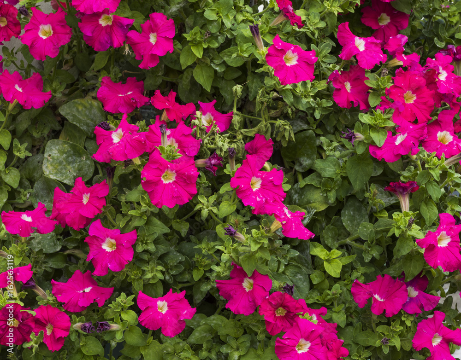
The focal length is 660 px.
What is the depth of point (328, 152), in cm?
71.5
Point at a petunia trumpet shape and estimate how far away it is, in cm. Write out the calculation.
Pixel: (80, 292)
Edges: (51, 291), (113, 292)
Apparent size = sqrt((113 - 51)^2 + (292 - 291)^2) = 62 px
True size: about 6.2 cm
Depth = focal length * true size / apparent size = 660 * 6.2 / 62 = 66.0 cm
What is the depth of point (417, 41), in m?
0.87
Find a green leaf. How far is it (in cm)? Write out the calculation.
Pixel: (67, 162)
Edges: (44, 153), (92, 171)
Apparent size = sqrt((92 - 44)^2 + (171 - 153)^2) = 51 px
True size: about 5.8 cm
Depth = focal length * true size / apparent size = 660 * 5.8 / 51 = 75.1 cm
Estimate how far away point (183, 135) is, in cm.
67.6
